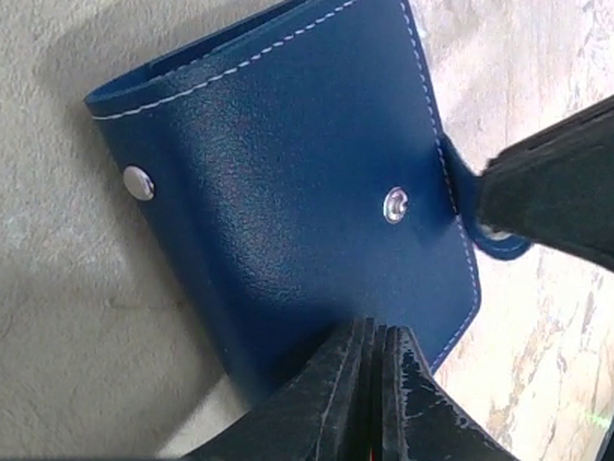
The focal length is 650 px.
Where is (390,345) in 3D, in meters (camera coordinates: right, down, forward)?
(0.016, 0.022, 0.121)

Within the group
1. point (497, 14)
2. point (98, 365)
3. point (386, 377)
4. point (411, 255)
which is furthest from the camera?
point (497, 14)

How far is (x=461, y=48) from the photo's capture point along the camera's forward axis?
0.667ft

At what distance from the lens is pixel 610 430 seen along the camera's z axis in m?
0.37

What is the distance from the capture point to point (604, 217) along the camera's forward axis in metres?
0.14

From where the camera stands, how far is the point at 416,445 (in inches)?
3.06

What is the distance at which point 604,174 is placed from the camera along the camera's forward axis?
0.13 m

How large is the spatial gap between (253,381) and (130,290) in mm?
31

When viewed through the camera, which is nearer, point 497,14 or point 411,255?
point 411,255

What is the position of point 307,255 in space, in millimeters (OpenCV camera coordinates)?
(1, 5, 138)

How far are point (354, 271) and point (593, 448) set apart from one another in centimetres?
27.5

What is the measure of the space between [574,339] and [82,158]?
25.8 cm

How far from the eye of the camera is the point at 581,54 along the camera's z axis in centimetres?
27.2

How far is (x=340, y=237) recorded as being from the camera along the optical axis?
14.4cm

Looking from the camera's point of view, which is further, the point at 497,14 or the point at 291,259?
the point at 497,14

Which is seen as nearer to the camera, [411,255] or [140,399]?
[140,399]

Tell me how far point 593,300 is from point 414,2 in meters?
0.21

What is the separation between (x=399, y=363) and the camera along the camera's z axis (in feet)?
0.36

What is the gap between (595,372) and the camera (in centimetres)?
33.2

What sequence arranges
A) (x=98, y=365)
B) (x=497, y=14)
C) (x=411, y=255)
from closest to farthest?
(x=98, y=365), (x=411, y=255), (x=497, y=14)

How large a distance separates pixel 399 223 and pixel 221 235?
5.1 centimetres

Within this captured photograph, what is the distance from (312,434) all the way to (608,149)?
88 mm

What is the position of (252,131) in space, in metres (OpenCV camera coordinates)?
(-0.010, -0.018, 0.124)
